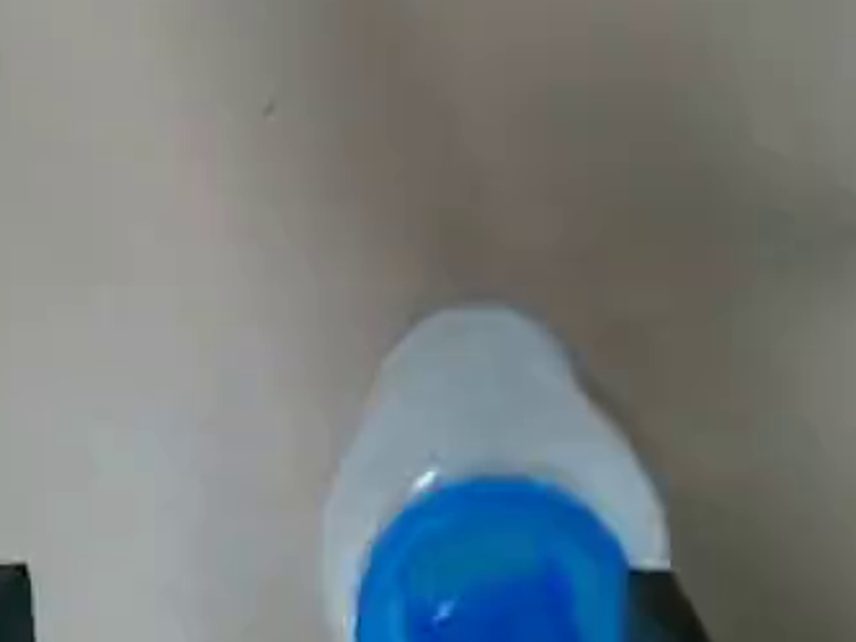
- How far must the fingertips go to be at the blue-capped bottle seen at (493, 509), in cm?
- 5.1cm
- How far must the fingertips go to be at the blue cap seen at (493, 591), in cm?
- 4.3cm
